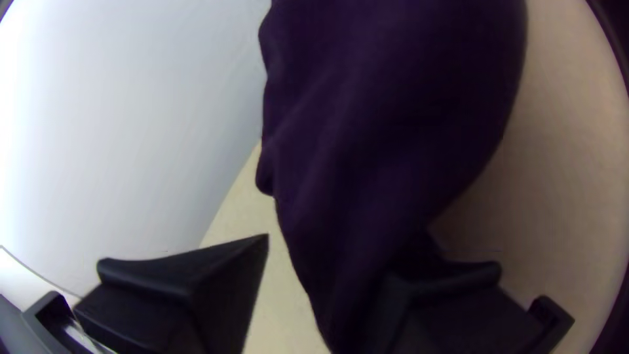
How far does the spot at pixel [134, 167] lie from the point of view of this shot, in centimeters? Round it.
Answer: 41 cm
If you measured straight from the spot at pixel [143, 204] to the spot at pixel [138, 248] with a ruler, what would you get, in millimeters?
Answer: 144 mm
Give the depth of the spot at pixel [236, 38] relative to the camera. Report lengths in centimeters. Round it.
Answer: 39 cm
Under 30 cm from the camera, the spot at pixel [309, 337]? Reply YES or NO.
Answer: YES
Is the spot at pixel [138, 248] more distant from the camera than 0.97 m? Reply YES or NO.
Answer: NO
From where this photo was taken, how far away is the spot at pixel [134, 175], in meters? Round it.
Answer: 0.42 m
